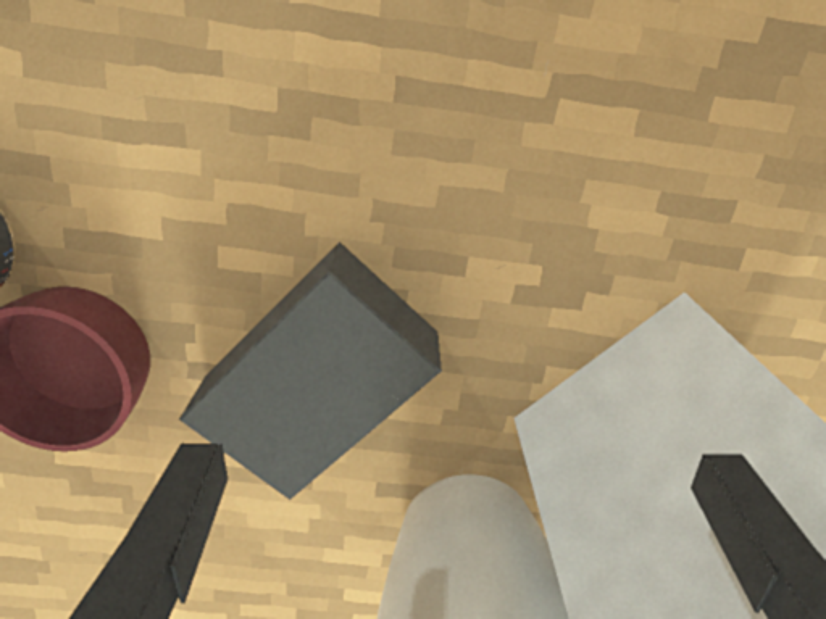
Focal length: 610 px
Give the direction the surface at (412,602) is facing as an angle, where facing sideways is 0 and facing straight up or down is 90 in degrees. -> 6°
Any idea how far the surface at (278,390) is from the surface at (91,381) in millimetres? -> 89 mm
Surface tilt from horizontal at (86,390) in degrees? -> 0°
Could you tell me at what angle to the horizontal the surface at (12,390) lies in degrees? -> 83°
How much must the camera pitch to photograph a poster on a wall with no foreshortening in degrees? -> 66°
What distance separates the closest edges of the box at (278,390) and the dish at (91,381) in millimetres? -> 19 mm
